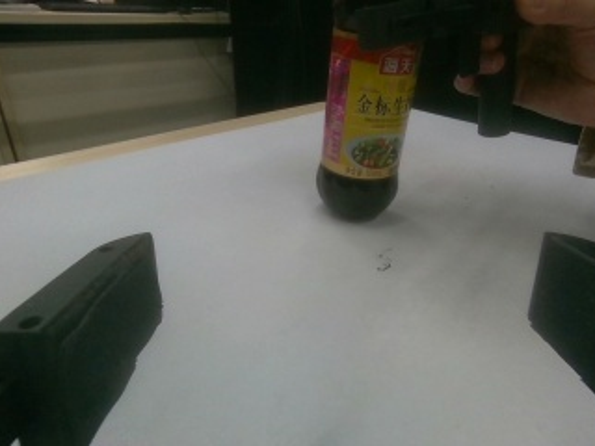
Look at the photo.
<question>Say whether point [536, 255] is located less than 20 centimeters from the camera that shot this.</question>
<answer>No.</answer>
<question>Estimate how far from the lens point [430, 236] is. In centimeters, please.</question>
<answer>Roughly 31.0 centimeters.</answer>
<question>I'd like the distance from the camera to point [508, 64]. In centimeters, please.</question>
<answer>Roughly 26.8 centimeters.</answer>
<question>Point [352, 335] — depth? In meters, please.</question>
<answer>Roughly 0.217 meters.</answer>
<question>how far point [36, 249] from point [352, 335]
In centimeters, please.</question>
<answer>Roughly 21.8 centimeters.</answer>
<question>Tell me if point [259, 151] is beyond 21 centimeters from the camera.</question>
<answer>Yes.</answer>
